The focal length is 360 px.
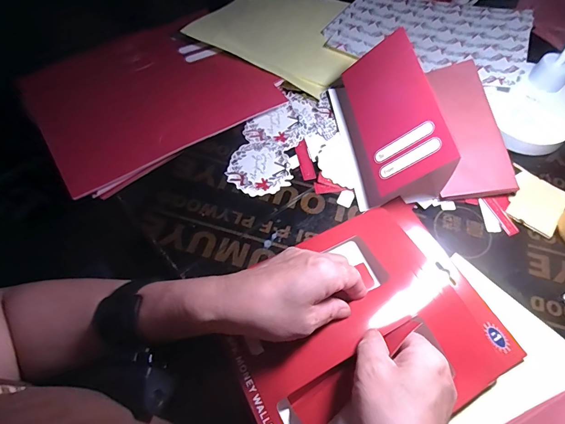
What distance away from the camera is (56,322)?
0.984 feet

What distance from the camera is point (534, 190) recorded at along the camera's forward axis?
419 millimetres

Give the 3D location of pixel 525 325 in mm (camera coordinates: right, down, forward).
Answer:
(233, 108, 336)

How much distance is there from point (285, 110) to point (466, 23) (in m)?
0.34

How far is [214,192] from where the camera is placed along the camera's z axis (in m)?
0.41

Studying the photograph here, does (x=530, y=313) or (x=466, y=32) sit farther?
(x=466, y=32)

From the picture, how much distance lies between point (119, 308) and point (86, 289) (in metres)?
0.05

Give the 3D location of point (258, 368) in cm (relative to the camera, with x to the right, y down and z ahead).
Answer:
(-2.0, 13.1, 30.6)

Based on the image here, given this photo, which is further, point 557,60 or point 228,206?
point 557,60

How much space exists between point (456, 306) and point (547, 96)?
0.33 metres

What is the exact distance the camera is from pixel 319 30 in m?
0.57

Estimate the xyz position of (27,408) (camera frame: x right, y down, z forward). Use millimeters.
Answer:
(-154, 119, 229)

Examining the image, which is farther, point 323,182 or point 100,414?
point 323,182

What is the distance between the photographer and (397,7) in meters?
0.59

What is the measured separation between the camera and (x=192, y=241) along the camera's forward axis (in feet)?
1.25

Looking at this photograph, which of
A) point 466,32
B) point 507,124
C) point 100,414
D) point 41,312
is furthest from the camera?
point 466,32

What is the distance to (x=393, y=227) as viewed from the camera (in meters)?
0.38

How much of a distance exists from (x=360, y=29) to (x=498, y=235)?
374mm

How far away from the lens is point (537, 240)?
1.269ft

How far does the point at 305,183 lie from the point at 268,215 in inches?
2.33

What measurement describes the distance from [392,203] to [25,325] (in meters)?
0.35

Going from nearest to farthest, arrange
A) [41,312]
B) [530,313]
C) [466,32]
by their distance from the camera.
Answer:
1. [41,312]
2. [530,313]
3. [466,32]

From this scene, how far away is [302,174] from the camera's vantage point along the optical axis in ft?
1.40
